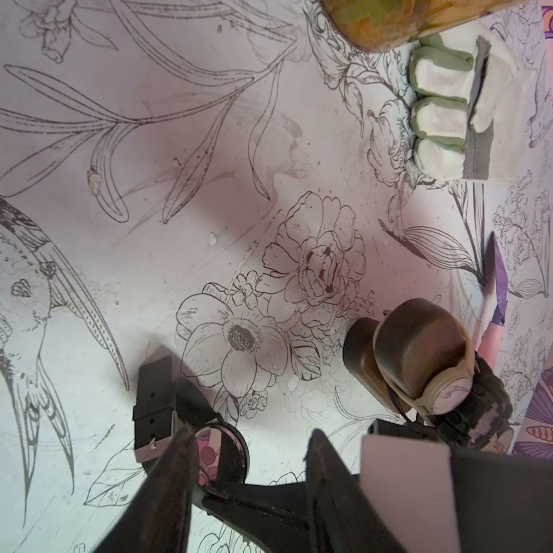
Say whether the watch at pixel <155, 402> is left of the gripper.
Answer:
Yes
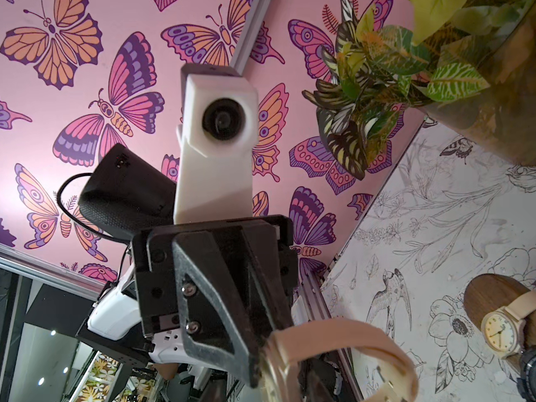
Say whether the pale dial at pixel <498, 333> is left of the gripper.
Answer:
No
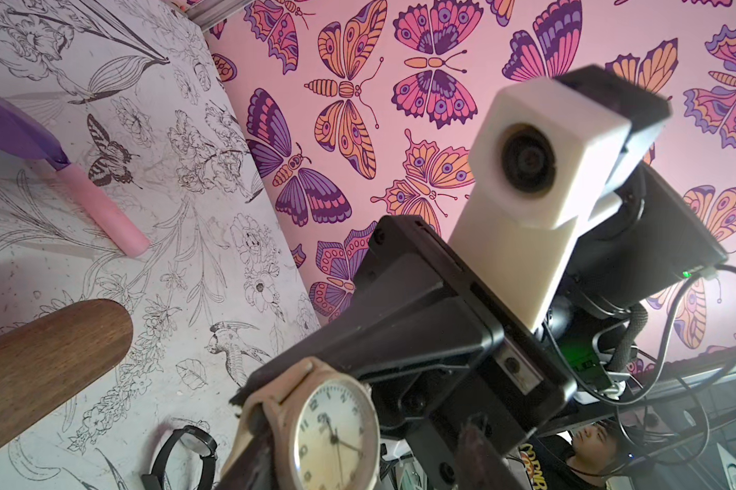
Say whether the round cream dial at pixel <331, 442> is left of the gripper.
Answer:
Yes
